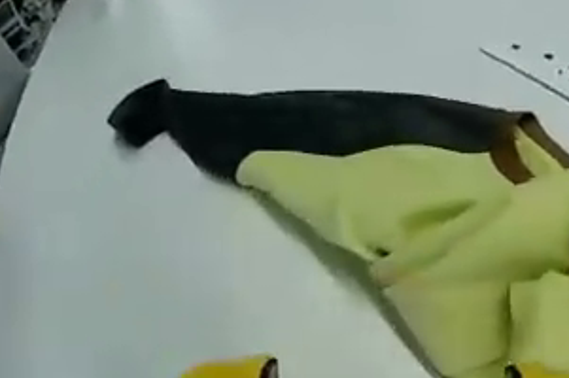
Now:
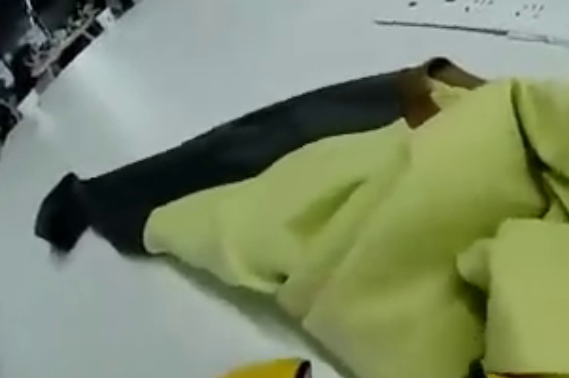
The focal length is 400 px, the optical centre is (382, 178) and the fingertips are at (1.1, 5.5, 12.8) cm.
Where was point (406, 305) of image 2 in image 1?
[469, 300]
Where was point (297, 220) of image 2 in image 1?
[411, 216]
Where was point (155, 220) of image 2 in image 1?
[258, 160]
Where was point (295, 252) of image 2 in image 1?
[400, 238]
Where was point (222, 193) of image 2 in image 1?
[334, 165]
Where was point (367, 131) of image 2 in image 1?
[454, 152]
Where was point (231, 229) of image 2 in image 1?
[346, 201]
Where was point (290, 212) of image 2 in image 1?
[407, 209]
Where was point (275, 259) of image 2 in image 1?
[382, 239]
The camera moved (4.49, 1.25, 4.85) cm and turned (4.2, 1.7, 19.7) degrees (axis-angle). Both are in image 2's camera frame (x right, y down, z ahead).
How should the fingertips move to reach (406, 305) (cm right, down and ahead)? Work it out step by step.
Same point in image 1: (469, 300)
Lens distortion: too large to triangulate
Depth ≈ 12.2 cm
Right of the camera = (x - centre x) × depth / focal length = (406 - 382) × 12.2 / 400 = 0.7 cm
Down from the camera = (y - centre y) × depth / focal length = (305 - 178) × 12.2 / 400 = 3.9 cm
Offset = (right, down, depth) - fingertips = (0.7, 3.9, 12.2) - (1.1, 5.5, 12.8) = (-0.4, -1.6, -0.6) cm
Between the fingers? maybe
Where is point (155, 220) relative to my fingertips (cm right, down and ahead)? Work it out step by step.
Same point in image 1: (258, 160)
Lens distortion: too large to triangulate
Depth ≈ 21.4 cm
Right of the camera ≈ -13.8 cm
Down from the camera ≈ 2.5 cm
Offset = (right, down, depth) - fingertips = (-13.8, 2.5, 21.4) - (1.1, 5.5, 12.8) = (-14.9, -3.0, 8.6) cm
Between the fingers? no
